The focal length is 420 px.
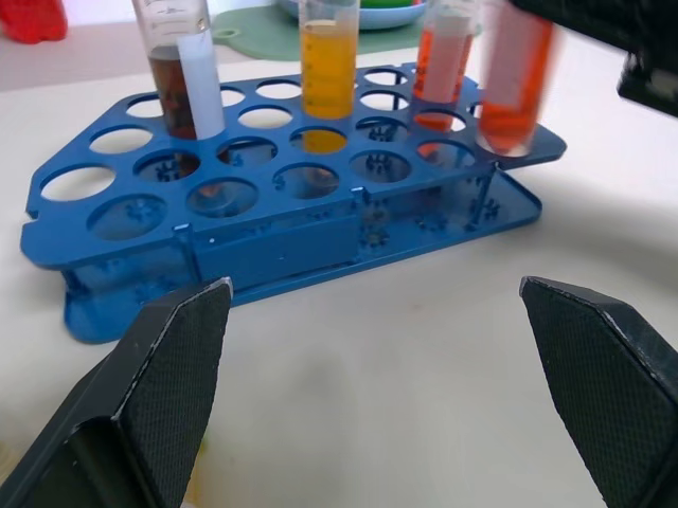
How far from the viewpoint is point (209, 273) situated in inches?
6.68

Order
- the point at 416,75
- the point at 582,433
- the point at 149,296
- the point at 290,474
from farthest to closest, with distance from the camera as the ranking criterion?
the point at 416,75
the point at 149,296
the point at 290,474
the point at 582,433

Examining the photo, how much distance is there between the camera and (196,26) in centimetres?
16.8

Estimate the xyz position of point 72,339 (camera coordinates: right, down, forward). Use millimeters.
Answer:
(-105, 33, 163)

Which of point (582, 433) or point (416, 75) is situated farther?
point (416, 75)

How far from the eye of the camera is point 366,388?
152 mm

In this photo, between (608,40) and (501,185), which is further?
(501,185)

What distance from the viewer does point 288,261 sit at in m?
0.181

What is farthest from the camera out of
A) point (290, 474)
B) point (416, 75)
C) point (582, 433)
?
point (416, 75)

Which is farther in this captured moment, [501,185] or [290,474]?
[501,185]

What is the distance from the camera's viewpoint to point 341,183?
17.7 centimetres

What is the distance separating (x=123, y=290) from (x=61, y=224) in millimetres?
38

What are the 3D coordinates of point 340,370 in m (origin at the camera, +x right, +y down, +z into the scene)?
(0.001, 0.043, 0.157)

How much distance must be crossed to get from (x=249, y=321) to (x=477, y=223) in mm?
129

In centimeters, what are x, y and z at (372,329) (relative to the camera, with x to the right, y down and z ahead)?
(1.4, 3.0, 17.2)

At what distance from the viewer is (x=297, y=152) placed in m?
0.197

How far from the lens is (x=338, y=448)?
5.34 inches

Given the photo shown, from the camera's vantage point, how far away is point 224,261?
0.553 feet

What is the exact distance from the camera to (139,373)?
0.061 meters

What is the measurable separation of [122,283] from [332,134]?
123 mm

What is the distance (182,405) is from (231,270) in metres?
0.104

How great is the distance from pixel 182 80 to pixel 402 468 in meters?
0.178

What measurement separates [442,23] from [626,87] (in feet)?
0.340
